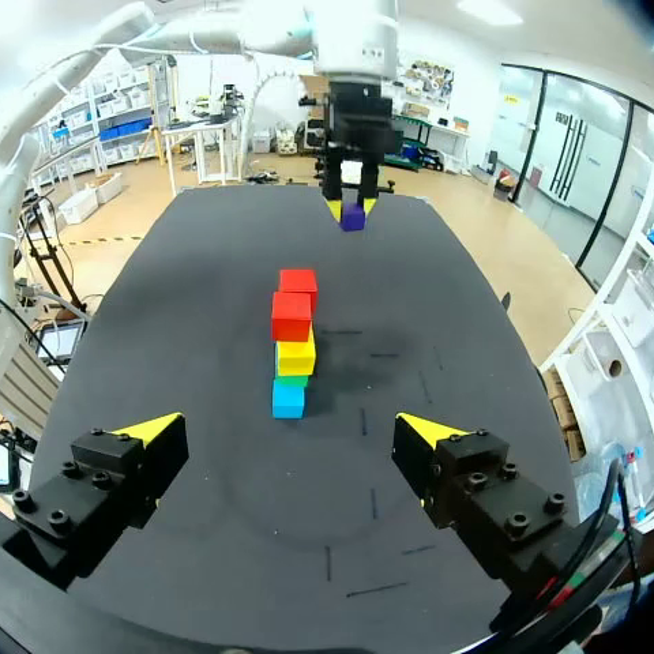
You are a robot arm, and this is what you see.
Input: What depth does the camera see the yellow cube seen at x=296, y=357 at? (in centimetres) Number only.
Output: 23.5
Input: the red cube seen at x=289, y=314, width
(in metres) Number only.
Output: 0.031
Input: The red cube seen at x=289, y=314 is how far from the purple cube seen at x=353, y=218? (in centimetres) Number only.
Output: 20.8
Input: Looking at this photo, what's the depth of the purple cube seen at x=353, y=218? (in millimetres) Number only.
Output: 367
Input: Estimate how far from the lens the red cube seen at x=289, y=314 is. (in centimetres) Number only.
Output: 22.5
